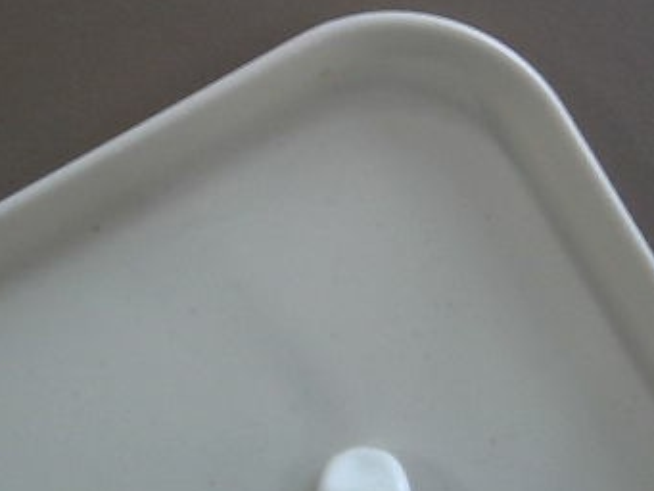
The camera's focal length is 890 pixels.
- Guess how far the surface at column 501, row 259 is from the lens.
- The depth is 167 millimetres.
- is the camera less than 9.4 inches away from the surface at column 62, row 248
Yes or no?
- yes
